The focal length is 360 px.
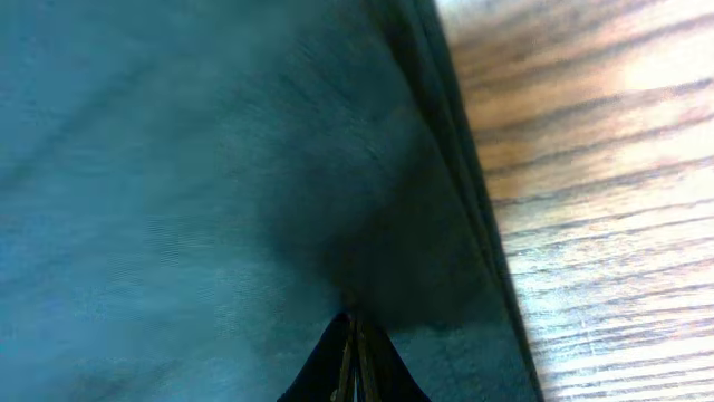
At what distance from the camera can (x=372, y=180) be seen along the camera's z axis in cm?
8.7

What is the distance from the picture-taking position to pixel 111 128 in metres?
0.09

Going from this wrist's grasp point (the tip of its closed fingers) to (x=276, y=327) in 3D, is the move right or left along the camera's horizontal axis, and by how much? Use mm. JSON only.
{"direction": "left", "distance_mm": 22}

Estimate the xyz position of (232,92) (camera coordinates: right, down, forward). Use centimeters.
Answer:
(-2.9, -2.5, 8.5)

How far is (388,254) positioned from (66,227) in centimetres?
9.2

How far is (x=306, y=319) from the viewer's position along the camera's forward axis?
10.2 centimetres

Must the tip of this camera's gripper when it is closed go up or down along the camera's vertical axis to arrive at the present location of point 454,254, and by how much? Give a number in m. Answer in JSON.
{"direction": "up", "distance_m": 0.021}

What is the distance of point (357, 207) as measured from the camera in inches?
3.53

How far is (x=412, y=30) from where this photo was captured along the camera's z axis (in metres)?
0.08

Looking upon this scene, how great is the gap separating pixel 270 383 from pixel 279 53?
3.77 inches

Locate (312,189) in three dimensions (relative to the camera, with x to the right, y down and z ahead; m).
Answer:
(-0.010, -0.003, 0.090)

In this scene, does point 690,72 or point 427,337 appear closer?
point 690,72

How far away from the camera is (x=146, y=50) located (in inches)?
3.33

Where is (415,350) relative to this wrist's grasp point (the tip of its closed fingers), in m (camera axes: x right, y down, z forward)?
(0.018, 0.007, 0.007)

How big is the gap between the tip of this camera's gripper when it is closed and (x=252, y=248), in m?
0.04

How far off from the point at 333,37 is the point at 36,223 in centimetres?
10.0

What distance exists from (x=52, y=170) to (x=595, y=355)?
15.8 centimetres

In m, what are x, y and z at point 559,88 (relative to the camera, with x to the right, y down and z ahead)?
(0.044, -0.024, 0.077)

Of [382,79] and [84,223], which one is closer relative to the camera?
[382,79]

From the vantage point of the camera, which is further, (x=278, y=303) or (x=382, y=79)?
(x=278, y=303)

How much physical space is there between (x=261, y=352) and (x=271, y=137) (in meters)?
0.07

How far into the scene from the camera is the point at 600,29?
7.2cm

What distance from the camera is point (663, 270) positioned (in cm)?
8.7

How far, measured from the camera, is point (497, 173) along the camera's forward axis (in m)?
0.09

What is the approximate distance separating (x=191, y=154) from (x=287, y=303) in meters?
0.05
